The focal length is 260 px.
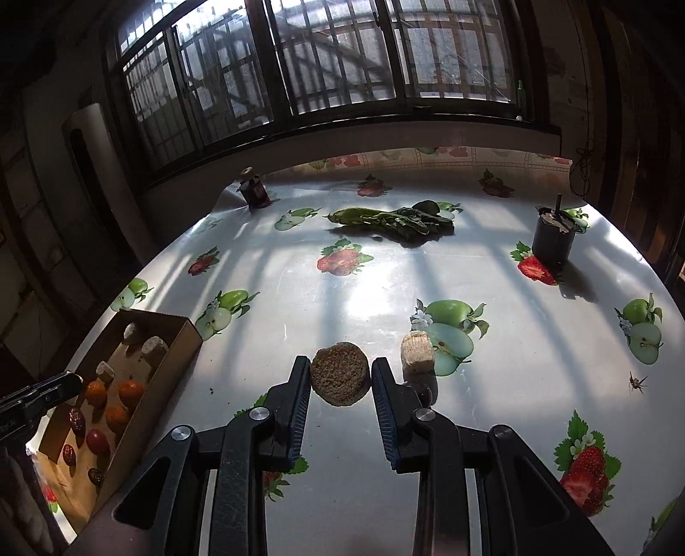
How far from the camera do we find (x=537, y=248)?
10.60 inches

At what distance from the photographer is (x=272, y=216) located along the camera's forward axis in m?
0.520

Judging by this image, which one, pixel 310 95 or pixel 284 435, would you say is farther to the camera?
pixel 310 95

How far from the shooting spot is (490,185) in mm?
440

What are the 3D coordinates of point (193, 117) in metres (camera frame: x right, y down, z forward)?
(-0.922, -1.132, 1.194)

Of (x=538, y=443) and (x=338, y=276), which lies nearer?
(x=538, y=443)

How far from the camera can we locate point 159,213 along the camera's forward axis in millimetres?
1579

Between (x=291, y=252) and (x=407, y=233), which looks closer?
(x=407, y=233)

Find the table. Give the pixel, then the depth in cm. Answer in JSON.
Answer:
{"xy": [343, 291], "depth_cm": 29.7}

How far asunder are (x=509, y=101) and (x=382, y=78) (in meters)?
0.622

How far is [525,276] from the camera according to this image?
25.6cm

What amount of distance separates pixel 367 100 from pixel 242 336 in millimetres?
1276

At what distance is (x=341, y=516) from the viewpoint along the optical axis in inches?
5.07

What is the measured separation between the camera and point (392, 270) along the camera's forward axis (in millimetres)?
308

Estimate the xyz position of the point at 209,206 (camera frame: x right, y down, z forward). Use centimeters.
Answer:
(-82.0, -56.5, 145.6)

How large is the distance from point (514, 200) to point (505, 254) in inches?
7.99

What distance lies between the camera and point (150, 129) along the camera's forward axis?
1315 millimetres

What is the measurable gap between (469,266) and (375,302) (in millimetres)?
127
